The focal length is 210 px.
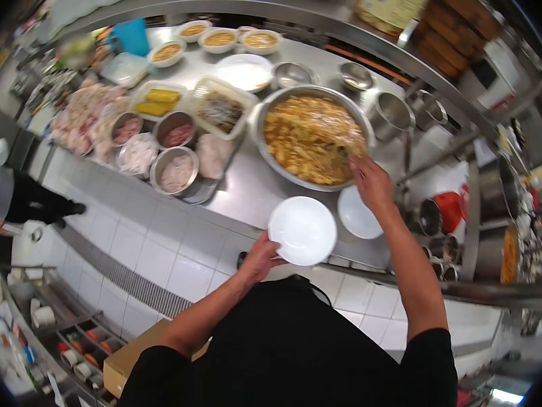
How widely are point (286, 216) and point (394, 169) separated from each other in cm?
48.8

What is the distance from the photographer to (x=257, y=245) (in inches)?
19.76

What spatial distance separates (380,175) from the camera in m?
0.38

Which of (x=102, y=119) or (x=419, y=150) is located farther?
(x=419, y=150)

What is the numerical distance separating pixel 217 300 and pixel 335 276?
1.23 m

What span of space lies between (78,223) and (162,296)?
4.438ft

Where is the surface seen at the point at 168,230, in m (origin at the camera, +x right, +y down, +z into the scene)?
(-0.758, 0.200, 1.406)

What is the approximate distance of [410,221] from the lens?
0.65 m

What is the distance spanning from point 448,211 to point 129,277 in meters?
2.04

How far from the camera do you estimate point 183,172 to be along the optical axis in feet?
1.86

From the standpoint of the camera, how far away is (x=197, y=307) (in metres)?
0.39

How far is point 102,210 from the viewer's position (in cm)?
143.2

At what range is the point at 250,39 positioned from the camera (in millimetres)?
706

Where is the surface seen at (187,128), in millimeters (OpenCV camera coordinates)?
(-274, -245, 613)

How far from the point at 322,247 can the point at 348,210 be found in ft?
0.46

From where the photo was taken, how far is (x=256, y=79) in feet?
2.19

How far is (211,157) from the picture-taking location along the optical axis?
0.54m

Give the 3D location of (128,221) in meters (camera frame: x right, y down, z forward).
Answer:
(-1.166, 0.145, 1.406)

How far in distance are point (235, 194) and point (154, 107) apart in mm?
429

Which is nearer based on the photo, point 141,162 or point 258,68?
point 141,162
